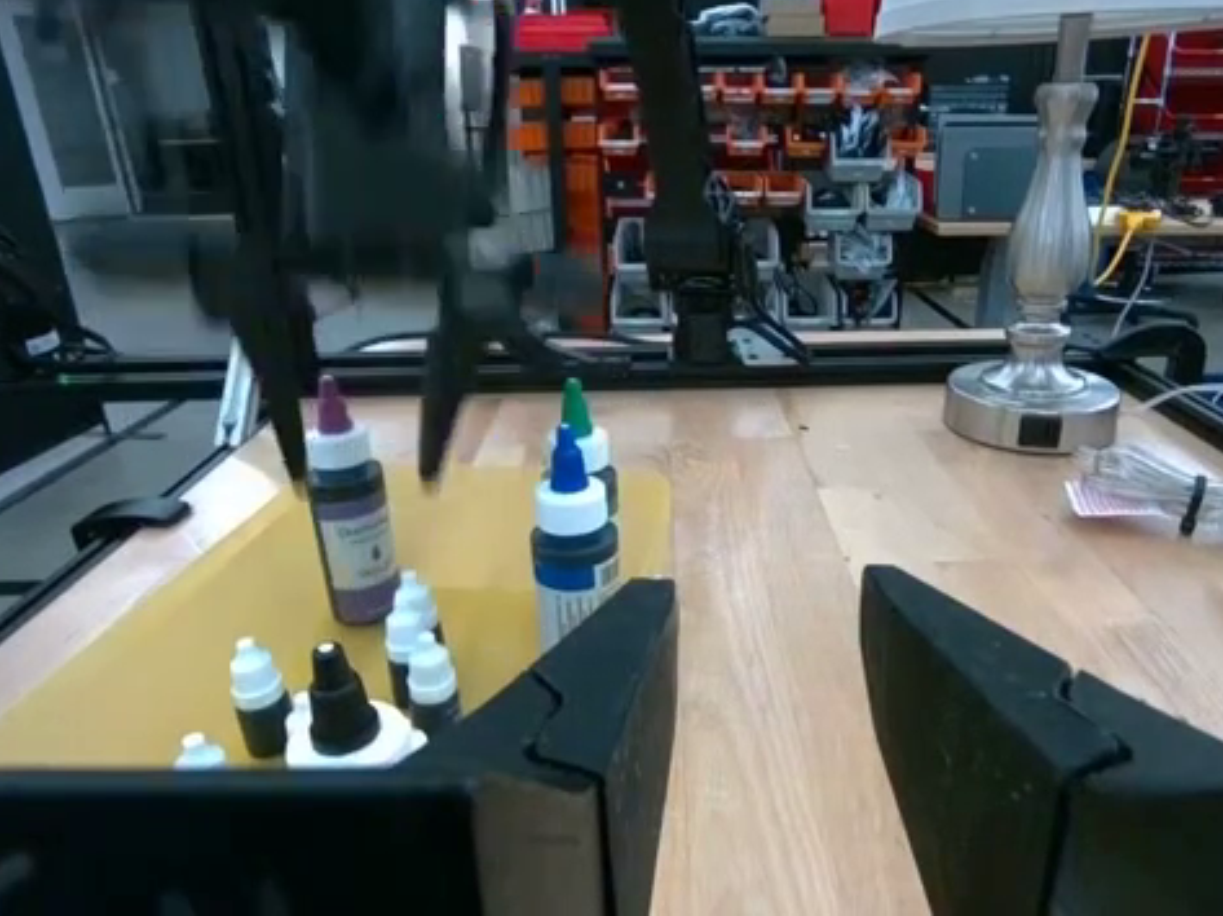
**Question:** If you subtract the horizontal image position of the blue-tipped bottle located at [570, 544] from that of the purple-tipped bottle located at [350, 516], measured from the left edge, is the result positive?
**Answer:** no

**Question:** For a person facing the camera, which one is on their left, the purple-tipped bottle located at [350, 516] or the blue-tipped bottle located at [570, 544]?
**Answer:** the blue-tipped bottle

